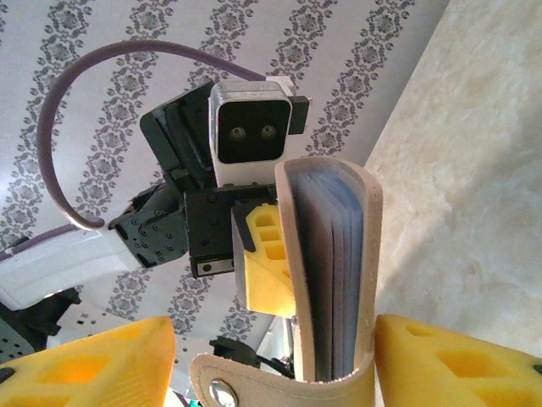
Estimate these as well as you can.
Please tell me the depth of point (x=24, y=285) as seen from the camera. 35.2 cm.
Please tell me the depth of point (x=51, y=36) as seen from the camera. 61.2 cm.
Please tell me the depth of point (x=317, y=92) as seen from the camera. 65.8 cm.
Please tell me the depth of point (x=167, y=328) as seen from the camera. 8.9 cm.
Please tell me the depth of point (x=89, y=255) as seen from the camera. 33.2 cm.
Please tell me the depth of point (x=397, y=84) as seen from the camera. 65.3 cm.
